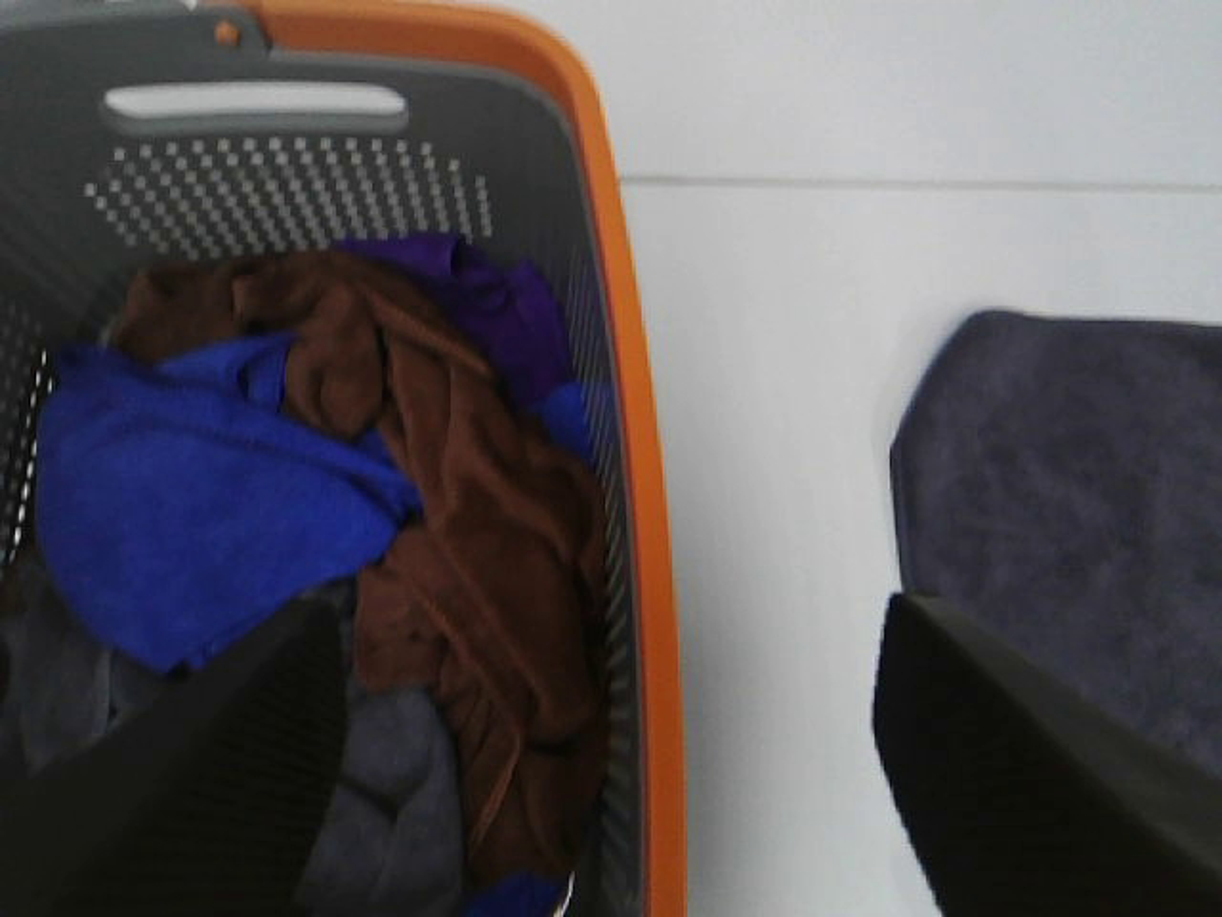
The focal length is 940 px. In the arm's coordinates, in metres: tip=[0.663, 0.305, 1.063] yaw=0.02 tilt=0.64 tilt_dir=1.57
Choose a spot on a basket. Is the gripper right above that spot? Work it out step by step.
Basket: at (632, 478)
Going straight down, the gripper lands at: (580, 679)
Error right in the image ≈ 0.013 m
Error up in the image ≈ 0.056 m
Image right, in the arm's axes = (cos(yaw), sin(yaw)) = (cos(0.02), sin(0.02)) = (1.000, 0.020)
Image up, in the arm's axes = (-sin(yaw), cos(yaw)) = (-0.020, 1.000)
Move = error right * image right + error up * image up = 0.013 * (1.000, 0.020) + 0.056 * (-0.020, 1.000) = (0.012, 0.056) m
Goal = tip + move = (0.663, 0.305) + (0.012, 0.056) = (0.675, 0.361) m
Length of the move = sqrt(0.012^2 + 0.056^2) = 0.057 m
Lined up (within 0.02 m)? 0.057 >= 0.02, so no
